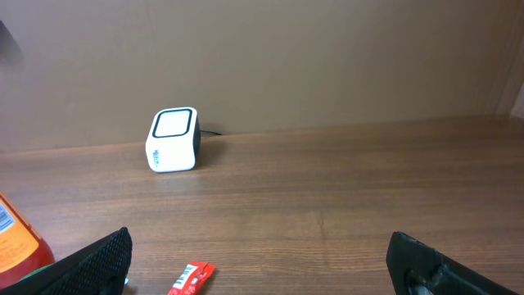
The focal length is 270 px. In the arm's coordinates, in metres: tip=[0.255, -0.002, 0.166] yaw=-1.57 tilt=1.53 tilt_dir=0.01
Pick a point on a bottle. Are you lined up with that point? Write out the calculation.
Bottle: at (26, 254)
Going straight down, the gripper lands: below the image
Offset right in the image: about -0.253 m
Offset up in the image: about 0.120 m
Image right, in the arm's axes = (cos(yaw), sin(yaw)) = (cos(-1.57), sin(-1.57)) = (0.001, -1.000)
Image up, in the arm's axes = (-sin(yaw), cos(yaw)) = (1.000, 0.001)
Move = offset right * image right + offset up * image up = -0.253 * (0.001, -1.000) + 0.120 * (1.000, 0.001) = (0.120, 0.253) m
New position = tip + move = (0.255, -0.002) + (0.120, 0.253) = (0.375, 0.251) m
Distance to move = sqrt(0.120^2 + 0.253^2) = 0.280 m
Lined up (within 0.02 m)? 0.280 >= 0.02, so no
